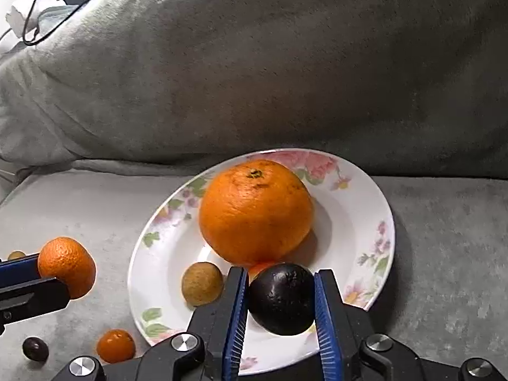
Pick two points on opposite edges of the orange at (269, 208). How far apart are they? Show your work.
Physical size ≈ 7.3 cm
Endpoints: (199, 224), (311, 200)
Size in pixels = √((311 - 199)² + (224 - 200)²) = 115 px
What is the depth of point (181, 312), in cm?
20.3
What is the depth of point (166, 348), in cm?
7.4
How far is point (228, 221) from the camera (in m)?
0.20
